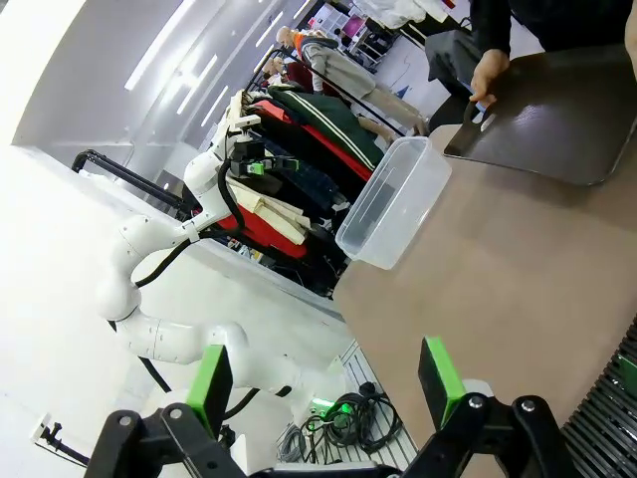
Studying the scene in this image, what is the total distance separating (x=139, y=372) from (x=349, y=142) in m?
1.82

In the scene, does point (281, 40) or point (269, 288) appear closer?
point (269, 288)

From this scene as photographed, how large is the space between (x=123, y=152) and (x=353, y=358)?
3.76m

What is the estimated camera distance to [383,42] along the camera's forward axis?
6.42m

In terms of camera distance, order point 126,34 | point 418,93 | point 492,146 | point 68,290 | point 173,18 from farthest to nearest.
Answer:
1. point 418,93
2. point 173,18
3. point 126,34
4. point 68,290
5. point 492,146

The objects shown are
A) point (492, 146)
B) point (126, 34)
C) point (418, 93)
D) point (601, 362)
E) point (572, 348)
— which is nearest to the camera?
point (601, 362)

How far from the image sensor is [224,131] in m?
0.83

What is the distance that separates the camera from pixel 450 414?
3.81 inches

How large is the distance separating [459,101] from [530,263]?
1679 millimetres

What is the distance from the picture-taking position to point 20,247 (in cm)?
159.9

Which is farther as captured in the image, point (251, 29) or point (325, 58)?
point (251, 29)

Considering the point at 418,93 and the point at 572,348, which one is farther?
the point at 418,93

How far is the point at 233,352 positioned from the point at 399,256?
471mm

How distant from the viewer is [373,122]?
11.683 feet

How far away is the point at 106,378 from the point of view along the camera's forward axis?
1901 mm

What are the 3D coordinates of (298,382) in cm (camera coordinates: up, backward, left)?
(-36.3, -91.8, 5.5)

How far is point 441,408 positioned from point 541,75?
689 millimetres

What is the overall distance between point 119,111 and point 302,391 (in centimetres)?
319.4

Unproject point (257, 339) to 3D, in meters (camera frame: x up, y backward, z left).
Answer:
(-0.528, -2.012, 0.355)

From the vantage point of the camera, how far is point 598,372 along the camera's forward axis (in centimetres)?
29.7

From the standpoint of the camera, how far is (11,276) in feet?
5.32

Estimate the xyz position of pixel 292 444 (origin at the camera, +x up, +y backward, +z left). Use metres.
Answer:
(-0.625, -1.022, 0.084)

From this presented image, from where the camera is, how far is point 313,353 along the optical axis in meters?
2.13
